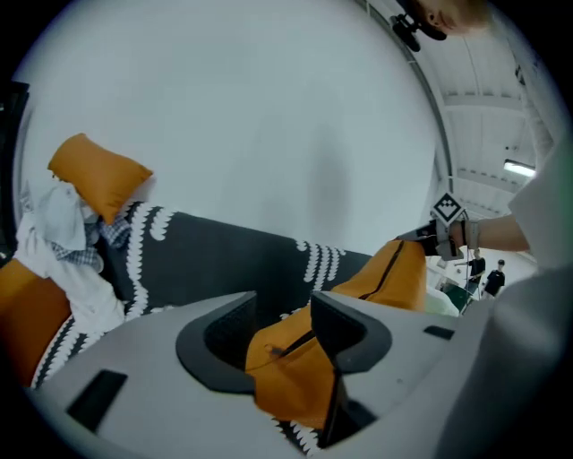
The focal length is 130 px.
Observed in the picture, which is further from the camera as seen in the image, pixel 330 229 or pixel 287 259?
pixel 330 229

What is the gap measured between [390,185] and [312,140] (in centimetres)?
68.5

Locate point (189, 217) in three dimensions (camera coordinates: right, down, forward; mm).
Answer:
(-292, -29, 357)

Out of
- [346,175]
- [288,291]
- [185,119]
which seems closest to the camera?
[185,119]

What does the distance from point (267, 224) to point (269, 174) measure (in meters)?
0.184

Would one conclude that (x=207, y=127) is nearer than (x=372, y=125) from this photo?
Yes

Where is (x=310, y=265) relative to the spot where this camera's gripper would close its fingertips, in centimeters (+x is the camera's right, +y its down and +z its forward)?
(9.2, 10.7, 42.6)

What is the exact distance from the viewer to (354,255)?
718 mm

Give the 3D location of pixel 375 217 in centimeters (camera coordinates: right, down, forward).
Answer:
(58.2, -6.1, 78.1)

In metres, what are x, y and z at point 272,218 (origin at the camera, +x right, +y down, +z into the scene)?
(-0.050, -0.032, 0.507)

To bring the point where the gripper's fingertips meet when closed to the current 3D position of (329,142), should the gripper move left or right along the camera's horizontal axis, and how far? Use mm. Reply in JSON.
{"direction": "right", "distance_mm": 175}

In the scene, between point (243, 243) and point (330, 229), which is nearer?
point (243, 243)

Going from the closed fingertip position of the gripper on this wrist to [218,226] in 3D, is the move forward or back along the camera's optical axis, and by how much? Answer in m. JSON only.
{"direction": "forward", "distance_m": 0.287}

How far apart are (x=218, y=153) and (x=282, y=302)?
1.907ft

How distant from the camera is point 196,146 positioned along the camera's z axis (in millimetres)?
335

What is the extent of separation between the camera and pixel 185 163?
0.338 m

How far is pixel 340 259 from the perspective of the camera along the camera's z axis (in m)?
0.630

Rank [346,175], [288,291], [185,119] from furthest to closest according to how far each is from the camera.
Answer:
[346,175]
[288,291]
[185,119]

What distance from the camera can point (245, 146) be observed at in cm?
39.5

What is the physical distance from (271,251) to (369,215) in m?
0.645

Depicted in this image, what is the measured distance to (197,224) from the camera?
361 millimetres

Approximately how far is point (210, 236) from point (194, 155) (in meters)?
0.257

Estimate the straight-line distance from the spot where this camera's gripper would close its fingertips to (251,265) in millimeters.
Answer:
348

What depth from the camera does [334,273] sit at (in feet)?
1.987

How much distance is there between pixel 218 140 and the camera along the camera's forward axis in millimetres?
355

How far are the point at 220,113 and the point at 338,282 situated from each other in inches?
33.56

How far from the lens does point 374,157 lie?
635mm
